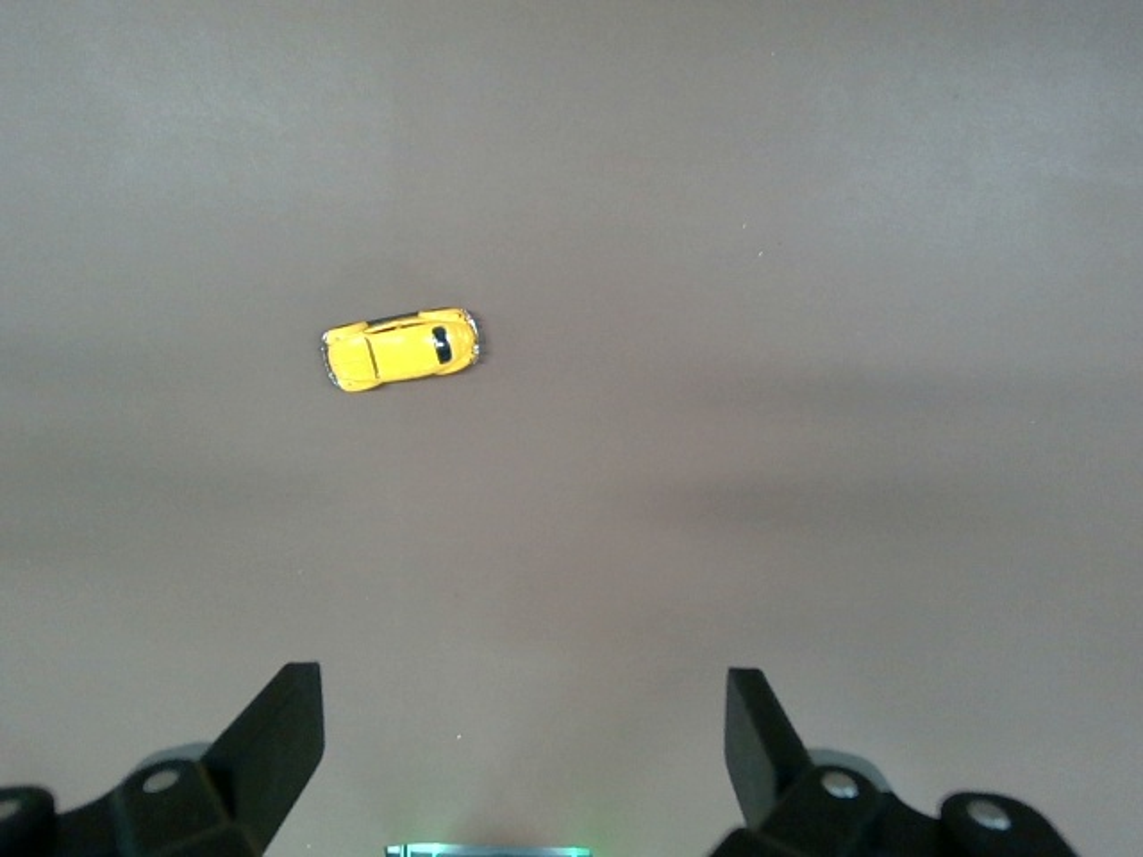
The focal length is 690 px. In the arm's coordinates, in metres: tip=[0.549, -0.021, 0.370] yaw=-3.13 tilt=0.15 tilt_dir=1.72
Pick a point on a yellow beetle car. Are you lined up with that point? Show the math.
Yellow beetle car: pixel (422, 343)
Spot straight below the gripper: (545, 379)
Gap right in the picture ≈ -0.084 m
Gap up in the picture ≈ 0.033 m
Picture right, in the arm's axes = (cos(yaw), sin(yaw)) = (cos(-3.13), sin(-3.13)) = (-1.000, -0.012)
Picture up, in the arm's axes = (-sin(yaw), cos(yaw)) = (0.012, -1.000)
Move = gap right × picture right + gap up × picture up = -0.084 × (-1.000, -0.012) + 0.033 × (0.012, -1.000) = (0.084, -0.032) m
Target = tip + move = (0.549, -0.021) + (0.084, -0.032) = (0.633, -0.053) m
Distance to move = √(0.084² + (-0.032)²) = 0.090 m
Lined up (within 0.02 m)? 0.090 ≥ 0.02, so no
